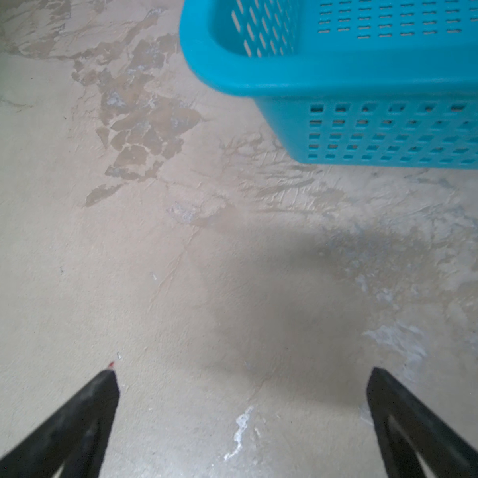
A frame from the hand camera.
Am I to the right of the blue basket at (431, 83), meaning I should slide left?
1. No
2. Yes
1
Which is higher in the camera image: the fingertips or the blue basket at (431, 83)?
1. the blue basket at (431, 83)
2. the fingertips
1
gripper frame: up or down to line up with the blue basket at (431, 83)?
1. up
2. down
1
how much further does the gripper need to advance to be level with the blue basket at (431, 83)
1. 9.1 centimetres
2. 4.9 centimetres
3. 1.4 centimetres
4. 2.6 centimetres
4
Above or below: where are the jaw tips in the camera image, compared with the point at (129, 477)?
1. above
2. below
1
